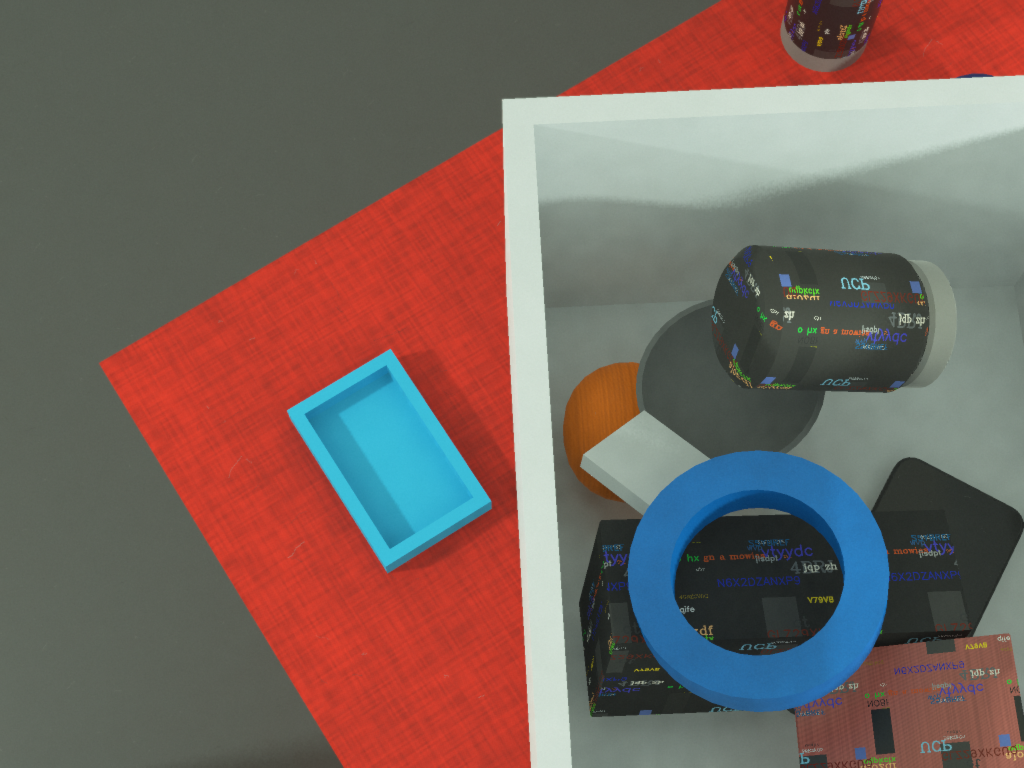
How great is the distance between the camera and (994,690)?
748 millimetres

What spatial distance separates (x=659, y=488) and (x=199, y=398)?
283 millimetres

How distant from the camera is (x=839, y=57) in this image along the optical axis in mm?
981

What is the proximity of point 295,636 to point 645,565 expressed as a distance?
23.0cm

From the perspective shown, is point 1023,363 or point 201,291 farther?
point 201,291

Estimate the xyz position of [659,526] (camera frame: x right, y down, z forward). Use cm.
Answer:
(6.6, 6.4, 75.1)

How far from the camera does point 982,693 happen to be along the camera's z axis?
29.46 inches

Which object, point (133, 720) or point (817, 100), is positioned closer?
point (817, 100)

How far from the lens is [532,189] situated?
0.728 metres

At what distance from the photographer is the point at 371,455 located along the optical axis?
91.5 centimetres

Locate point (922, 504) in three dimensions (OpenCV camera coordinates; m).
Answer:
(0.220, 0.064, 0.896)

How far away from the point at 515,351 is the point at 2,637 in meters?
1.004

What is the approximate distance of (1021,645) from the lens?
879 millimetres

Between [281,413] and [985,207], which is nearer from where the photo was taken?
[985,207]

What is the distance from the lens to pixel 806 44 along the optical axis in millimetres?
976

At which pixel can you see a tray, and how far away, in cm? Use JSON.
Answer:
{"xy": [389, 460], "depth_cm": 91.4}

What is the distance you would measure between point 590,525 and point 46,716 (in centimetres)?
81.6

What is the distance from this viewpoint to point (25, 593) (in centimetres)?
156.8

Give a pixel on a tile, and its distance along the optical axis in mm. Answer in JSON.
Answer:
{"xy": [640, 460], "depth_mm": 803}
